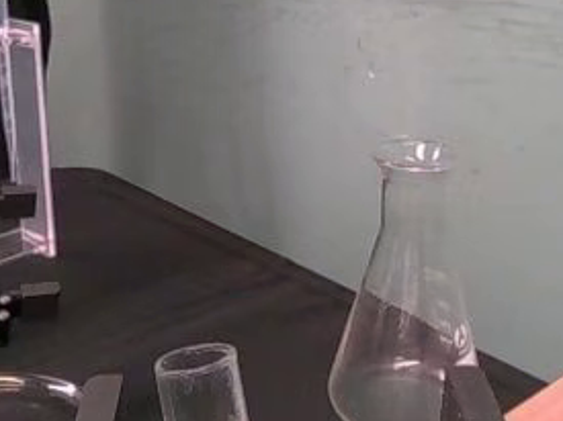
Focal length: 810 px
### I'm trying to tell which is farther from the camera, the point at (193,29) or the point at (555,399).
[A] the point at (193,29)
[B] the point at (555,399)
[A] the point at (193,29)

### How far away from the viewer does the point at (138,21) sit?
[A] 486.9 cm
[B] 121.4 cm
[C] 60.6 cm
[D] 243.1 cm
[B] 121.4 cm

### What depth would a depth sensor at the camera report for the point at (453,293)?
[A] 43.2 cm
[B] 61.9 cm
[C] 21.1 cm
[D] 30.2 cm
[A] 43.2 cm

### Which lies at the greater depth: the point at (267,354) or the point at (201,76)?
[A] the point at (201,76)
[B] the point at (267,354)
[A] the point at (201,76)

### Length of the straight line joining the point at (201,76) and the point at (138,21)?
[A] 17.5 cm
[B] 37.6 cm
[A] 17.5 cm

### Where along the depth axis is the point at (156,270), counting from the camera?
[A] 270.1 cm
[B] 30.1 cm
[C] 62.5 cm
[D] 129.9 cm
[C] 62.5 cm

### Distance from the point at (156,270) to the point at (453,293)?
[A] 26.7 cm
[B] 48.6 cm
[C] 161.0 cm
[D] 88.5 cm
[A] 26.7 cm

